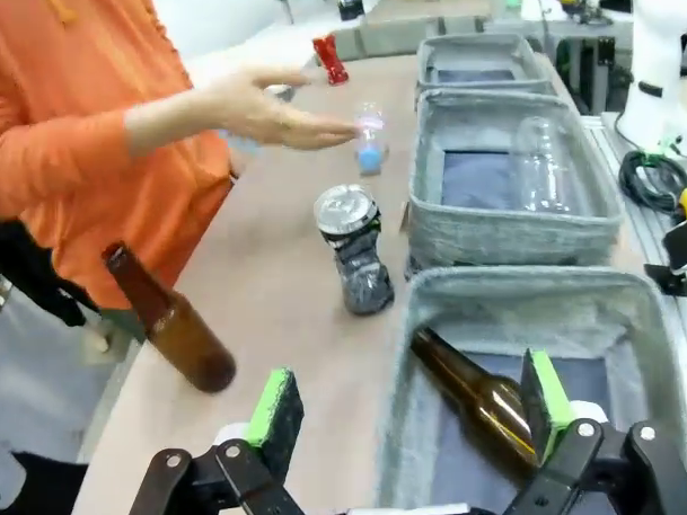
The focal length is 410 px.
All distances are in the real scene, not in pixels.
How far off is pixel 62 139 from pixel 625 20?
198.9 cm

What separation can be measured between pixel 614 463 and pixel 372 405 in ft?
0.978

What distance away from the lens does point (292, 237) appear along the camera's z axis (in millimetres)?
547

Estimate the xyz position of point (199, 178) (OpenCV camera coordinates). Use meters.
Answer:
(-0.233, -0.128, 0.625)

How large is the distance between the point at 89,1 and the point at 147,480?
1.966ft

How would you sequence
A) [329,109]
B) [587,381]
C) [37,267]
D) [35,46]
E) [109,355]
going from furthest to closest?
[109,355]
[37,267]
[329,109]
[35,46]
[587,381]

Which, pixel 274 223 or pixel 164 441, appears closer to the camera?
pixel 164 441

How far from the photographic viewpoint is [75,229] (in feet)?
1.620

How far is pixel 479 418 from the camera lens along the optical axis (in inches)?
11.20

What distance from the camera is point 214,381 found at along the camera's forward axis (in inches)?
15.33

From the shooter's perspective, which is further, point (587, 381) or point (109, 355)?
point (109, 355)

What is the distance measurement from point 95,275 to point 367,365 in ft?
1.431

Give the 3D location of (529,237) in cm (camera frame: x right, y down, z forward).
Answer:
(17.0, -1.9, 34.8)

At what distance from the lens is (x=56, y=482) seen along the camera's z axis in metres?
0.792

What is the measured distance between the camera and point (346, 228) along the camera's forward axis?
1.132 feet

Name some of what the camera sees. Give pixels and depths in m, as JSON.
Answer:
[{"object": "Bottle basket", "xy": [517, 293], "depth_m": 0.335}]

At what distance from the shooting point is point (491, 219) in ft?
1.147

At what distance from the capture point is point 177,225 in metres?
0.602
